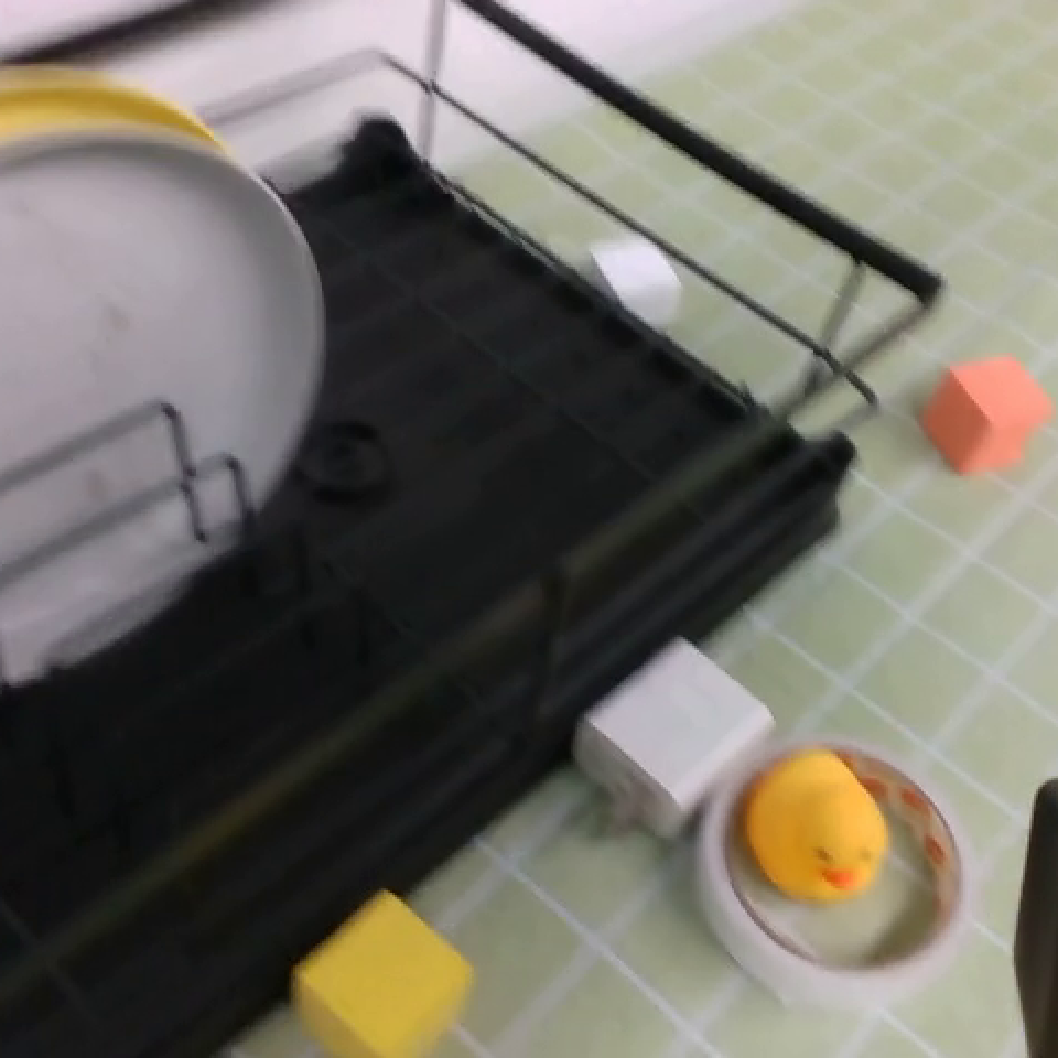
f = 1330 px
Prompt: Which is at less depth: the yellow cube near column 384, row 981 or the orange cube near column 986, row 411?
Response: yellow cube

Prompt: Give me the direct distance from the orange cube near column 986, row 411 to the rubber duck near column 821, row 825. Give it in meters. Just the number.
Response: 0.235

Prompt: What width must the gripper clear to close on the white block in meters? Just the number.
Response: 0.060

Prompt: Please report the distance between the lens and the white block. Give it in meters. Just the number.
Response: 0.461

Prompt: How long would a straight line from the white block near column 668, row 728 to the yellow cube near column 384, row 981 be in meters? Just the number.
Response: 0.129

